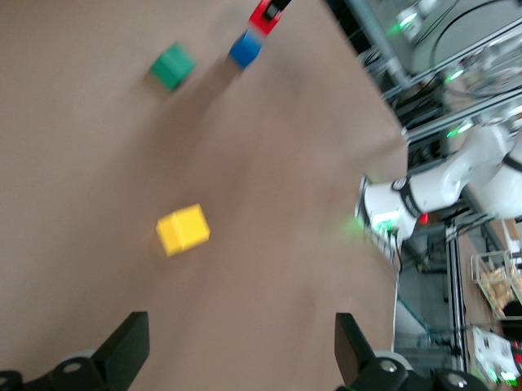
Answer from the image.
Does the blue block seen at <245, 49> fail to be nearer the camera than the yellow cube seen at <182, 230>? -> yes
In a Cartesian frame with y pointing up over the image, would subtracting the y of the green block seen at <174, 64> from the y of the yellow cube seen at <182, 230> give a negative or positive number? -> negative
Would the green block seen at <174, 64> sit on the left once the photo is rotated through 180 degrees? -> no
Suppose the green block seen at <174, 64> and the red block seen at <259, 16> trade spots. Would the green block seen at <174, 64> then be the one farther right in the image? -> yes
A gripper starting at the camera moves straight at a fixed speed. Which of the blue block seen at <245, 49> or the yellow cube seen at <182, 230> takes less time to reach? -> the yellow cube
